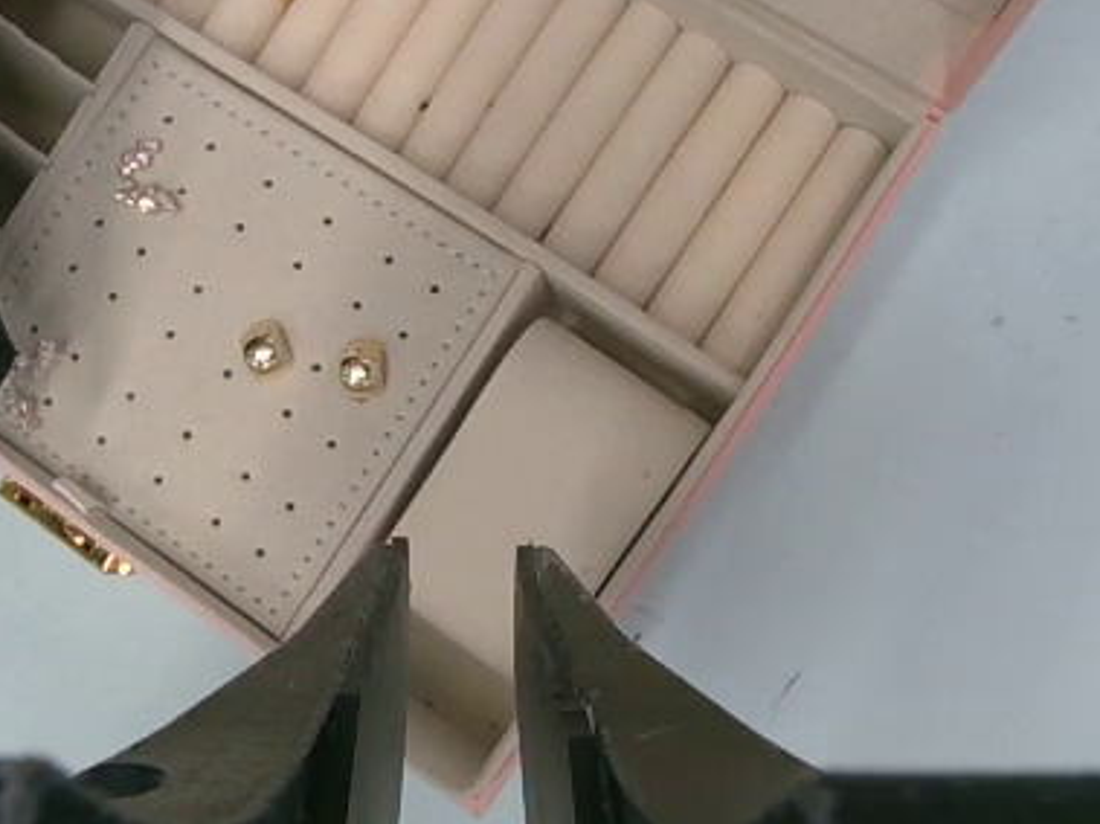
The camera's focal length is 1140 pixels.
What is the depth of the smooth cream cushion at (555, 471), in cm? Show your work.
Physical size ≈ 6.8 cm
Edge pixels: (444, 638), (623, 370)
Apparent size = sqrt((623 - 444)^2 + (638 - 370)^2) = 322 px
Distance from the camera = focal length * physical size / apparent size = 1140 * 6.8 / 322 = 24.1 cm
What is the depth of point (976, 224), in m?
0.295
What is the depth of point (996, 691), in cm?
28.7
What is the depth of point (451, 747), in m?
0.237
